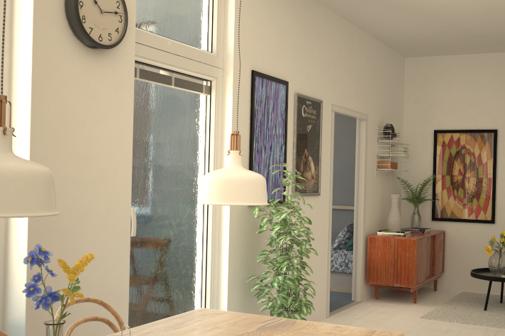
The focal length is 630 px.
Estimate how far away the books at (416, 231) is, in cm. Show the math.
Edges: (401, 230), (429, 230)
Actual span ≈ 33.1 cm
Apparent span = 429 − 401 = 28 px
Depth = focal length × actual span ÷ apparent span = 630 × 33.1 ÷ 28 = 744.8 cm
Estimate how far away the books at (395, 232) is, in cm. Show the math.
Edges: (377, 232), (410, 232)
Actual span ≈ 36.2 cm
Apparent span = 410 − 377 = 33 px
Depth = focal length × actual span ÷ apparent span = 630 × 36.2 ÷ 33 = 691.1 cm
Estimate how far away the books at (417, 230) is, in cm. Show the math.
Edges: (401, 229), (430, 230)
Actual span ≈ 34.4 cm
Apparent span = √((430 − 401)² + (230 − 229)²) = 29 px
Depth = focal length × actual span ÷ apparent span = 630 × 34.4 ÷ 29 = 747.3 cm
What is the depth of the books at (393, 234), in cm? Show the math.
Edges: (376, 234), (410, 234)
Actual span ≈ 36.6 cm
Apparent span = 410 − 376 = 34 px
Depth = focal length × actual span ÷ apparent span = 630 × 36.6 ÷ 34 = 678.2 cm
